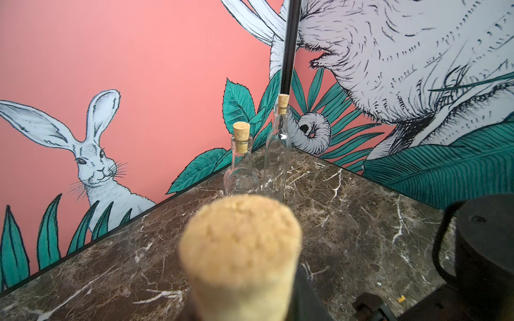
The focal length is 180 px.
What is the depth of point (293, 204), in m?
0.500
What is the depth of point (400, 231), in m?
0.441
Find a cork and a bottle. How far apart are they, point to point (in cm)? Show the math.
Cork: at (282, 96), depth ≈ 35.5 cm
Bottle: at (279, 139), depth ≈ 38.4 cm
Gap in the image plane ≈ 7.8 cm
Depth gap = 38.4 - 35.5 = 2.9 cm
Distance = √(gap in the image plane² + depth gap²) = √(7.8² + 2.9²) = 8.3 cm
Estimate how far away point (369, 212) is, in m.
0.483
